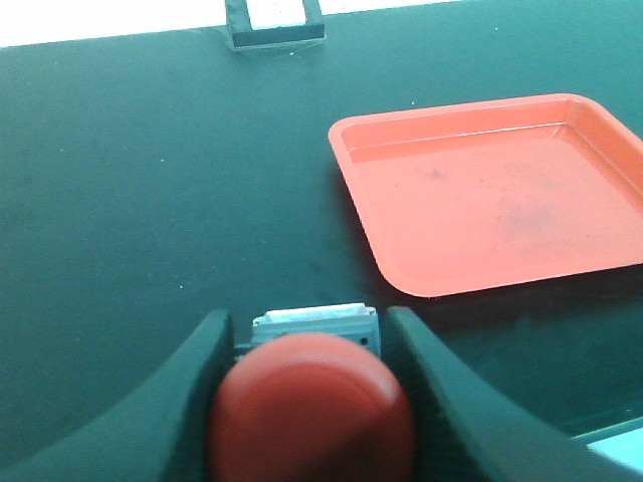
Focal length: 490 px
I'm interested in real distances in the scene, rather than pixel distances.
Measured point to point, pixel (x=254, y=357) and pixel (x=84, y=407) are 0.33 metres apart.
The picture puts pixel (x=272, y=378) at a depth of 0.09 metres.
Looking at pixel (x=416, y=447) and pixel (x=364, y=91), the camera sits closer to pixel (x=416, y=447).
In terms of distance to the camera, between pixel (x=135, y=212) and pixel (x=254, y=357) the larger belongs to pixel (x=135, y=212).
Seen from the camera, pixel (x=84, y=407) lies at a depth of 0.36 metres.
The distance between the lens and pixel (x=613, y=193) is 0.53 metres.
